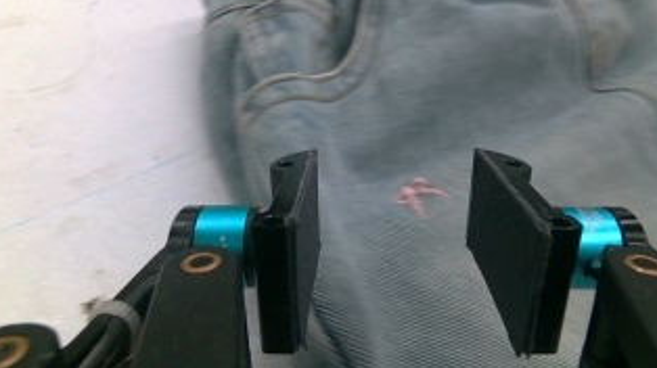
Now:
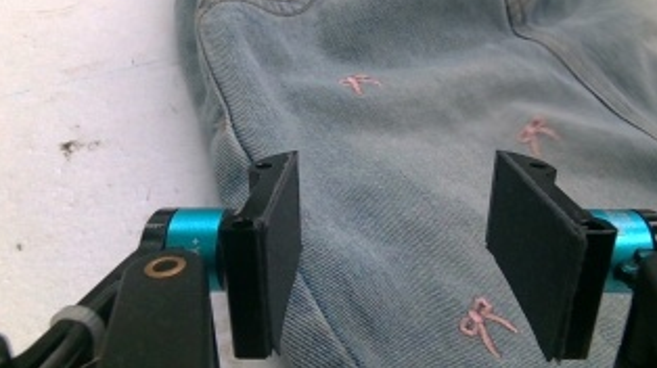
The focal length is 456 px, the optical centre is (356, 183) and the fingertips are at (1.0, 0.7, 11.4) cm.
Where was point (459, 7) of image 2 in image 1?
[537, 64]
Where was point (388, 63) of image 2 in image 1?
[452, 143]
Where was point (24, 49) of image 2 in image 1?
[19, 150]
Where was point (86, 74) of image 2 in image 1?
[101, 184]
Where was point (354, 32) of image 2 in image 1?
[421, 102]
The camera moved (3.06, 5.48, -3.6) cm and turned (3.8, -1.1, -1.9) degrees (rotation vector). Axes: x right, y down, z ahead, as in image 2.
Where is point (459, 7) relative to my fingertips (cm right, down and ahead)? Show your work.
In image 1: (537, 64)
Lens distortion: small
Corrected for the turn = (537, 64) rotated by (-3.8, 1.1, 1.9) degrees = (548, 101)
Disparity in y = 101 - 7 = 94 px
Pixels from centre = 101 - 183 = -82 px
Depth = (focal length * move down - pixels from centre * move ahead) / disparity = (456 * 5.48 - (-82) * (-3.6)) / 94 = (2498.88 - 295.2) / 94 = 2203.68 / 94 = 23.4 cm
Right of the camera = (x - centre x) * depth / focal length = (459 - 356) * 23.4 / 456 = 5.3 cm
Down from the camera = (y - centre y) * depth / focal length = (7 - 183) * 23.4 / 456 = -9.0 cm
From the fingertips = (right, down, depth) - fingertips = (5.3, -9.0, 23.4) - (1.0, 0.7, 11.4) = (4.3, -9.7, 12.0) cm
If I closed now, would that point be between the fingertips? no
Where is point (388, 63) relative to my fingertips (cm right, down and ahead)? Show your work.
In image 1: (452, 143)
Lens distortion: small
Corrected for the turn = (452, 143) rotated by (-3.8, 1.1, 1.9) degrees = (462, 177)
Disparity in y = 177 - 63 = 114 px
Pixels from centre = 177 - 183 = -6 px
Depth = (focal length * move down - pixels from centre * move ahead) / disparity = (456 * 5.48 - (-6) * (-3.6)) / 114 = (2498.88 - 21.6) / 114 = 2477.28 / 114 = 21.7 cm
Right of the camera = (x - centre x) * depth / focal length = (388 - 356) * 21.7 / 456 = 1.5 cm
Down from the camera = (y - centre y) * depth / focal length = (63 - 183) * 21.7 / 456 = -5.7 cm
From the fingertips = (right, down, depth) - fingertips = (1.5, -5.7, 21.7) - (1.0, 0.7, 11.4) = (0.5, -6.4, 10.3) cm
If I closed now, would that point be between the fingertips? no
